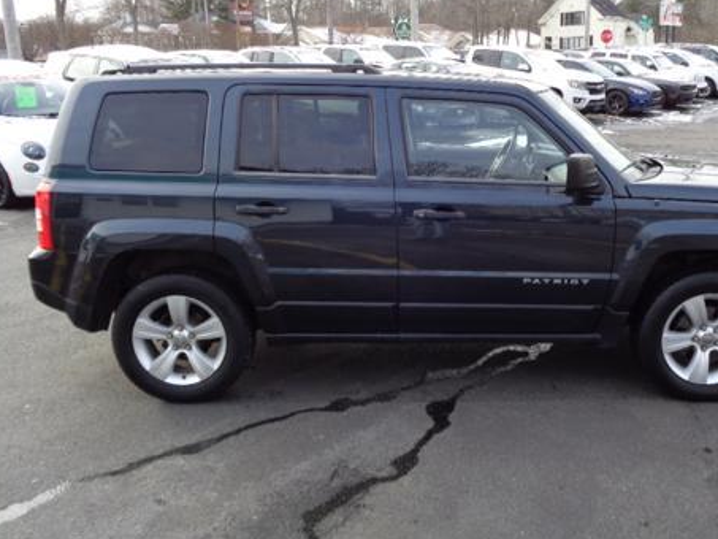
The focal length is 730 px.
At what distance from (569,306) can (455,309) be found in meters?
0.62

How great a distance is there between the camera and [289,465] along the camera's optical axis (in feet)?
11.6

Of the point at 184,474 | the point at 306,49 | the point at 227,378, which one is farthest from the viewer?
the point at 306,49

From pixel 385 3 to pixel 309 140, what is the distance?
74571 mm

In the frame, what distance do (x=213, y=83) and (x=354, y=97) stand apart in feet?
2.48

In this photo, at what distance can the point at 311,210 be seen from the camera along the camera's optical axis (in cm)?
378

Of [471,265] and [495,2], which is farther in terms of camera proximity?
[495,2]

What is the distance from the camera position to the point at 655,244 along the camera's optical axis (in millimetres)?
3714

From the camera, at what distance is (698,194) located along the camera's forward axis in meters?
3.73

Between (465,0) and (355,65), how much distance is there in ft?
204

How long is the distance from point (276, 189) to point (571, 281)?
5.33 ft

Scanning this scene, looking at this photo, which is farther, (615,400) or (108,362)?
(108,362)

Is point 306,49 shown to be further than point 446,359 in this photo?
Yes

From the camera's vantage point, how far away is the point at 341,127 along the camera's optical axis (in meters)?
3.84

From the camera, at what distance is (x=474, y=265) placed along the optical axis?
3.80m

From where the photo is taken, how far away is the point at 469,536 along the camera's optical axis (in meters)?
2.94

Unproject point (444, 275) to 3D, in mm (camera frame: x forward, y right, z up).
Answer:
(3831, 453, -29)

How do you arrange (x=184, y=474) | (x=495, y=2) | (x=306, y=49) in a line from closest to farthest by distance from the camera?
(x=184, y=474) → (x=306, y=49) → (x=495, y=2)

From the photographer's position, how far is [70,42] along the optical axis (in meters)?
35.5

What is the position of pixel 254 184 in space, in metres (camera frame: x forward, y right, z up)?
(3.83, -0.54, 0.44)

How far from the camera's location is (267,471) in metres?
3.48

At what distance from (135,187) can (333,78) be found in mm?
1186

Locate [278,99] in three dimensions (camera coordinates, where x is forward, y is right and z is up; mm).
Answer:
(3855, -424, 899)
